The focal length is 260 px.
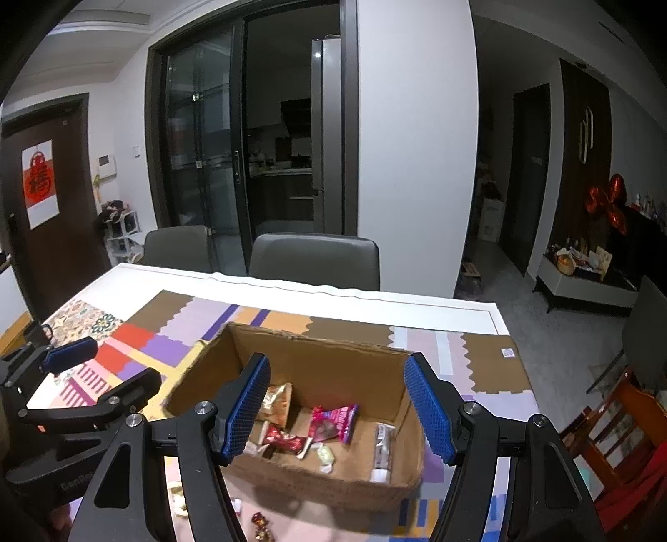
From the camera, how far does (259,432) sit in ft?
0.998

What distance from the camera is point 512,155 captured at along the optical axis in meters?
2.343

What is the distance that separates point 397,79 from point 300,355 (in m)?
1.269

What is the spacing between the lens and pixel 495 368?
401 mm

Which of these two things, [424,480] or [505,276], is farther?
[505,276]

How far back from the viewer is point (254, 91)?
2.707 metres

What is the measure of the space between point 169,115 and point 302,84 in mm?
2072

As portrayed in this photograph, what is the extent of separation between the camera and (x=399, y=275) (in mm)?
1436

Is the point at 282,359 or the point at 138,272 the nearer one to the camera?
the point at 282,359

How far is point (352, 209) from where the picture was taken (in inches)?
51.21

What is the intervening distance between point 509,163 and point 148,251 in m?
3.635

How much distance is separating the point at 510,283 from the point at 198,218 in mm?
2792

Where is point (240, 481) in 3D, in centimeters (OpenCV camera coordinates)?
(-12.5, 25.1, 24.5)

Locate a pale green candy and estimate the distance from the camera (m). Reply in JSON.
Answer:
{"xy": [326, 457], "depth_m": 0.271}

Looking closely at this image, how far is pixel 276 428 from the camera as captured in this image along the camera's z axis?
0.293 meters

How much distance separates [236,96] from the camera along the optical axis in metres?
1.139

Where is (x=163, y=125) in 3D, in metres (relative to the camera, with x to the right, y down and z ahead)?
(-1.285, -1.193, 1.290)

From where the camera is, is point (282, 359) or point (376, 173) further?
point (376, 173)
